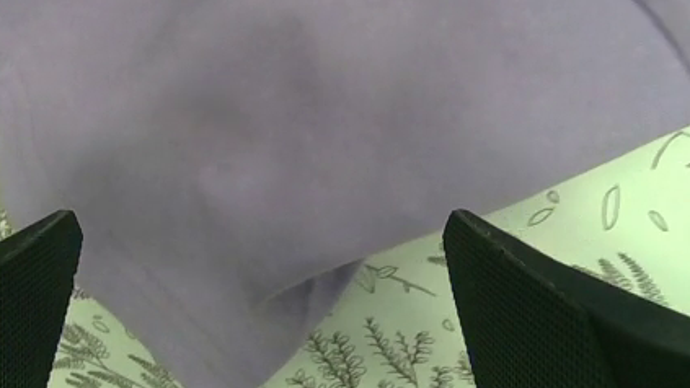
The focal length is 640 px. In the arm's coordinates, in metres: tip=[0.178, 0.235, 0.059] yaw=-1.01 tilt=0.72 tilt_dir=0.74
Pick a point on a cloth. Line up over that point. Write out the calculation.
Cloth: pixel (271, 5)
Where the gripper would land: (286, 183)
Error right in the image ~ -0.005 m
Error up in the image ~ 0.053 m
Image right, in the arm's axes = (cos(yaw), sin(yaw)) = (cos(-1.01), sin(-1.01)) = (0.532, -0.847)
Image up, in the arm's axes = (-sin(yaw), cos(yaw)) = (0.847, 0.532)
Move = error right * image right + error up * image up = -0.005 * (0.532, -0.847) + 0.053 * (0.847, 0.532) = (0.042, 0.032) m
New position = tip + move = (0.178, 0.235) + (0.042, 0.032) = (0.220, 0.267) m
Length of the move = sqrt(0.042**2 + 0.032**2) = 0.053 m
Already lined up (within 0.02 m)? 0.053 >= 0.02, so no
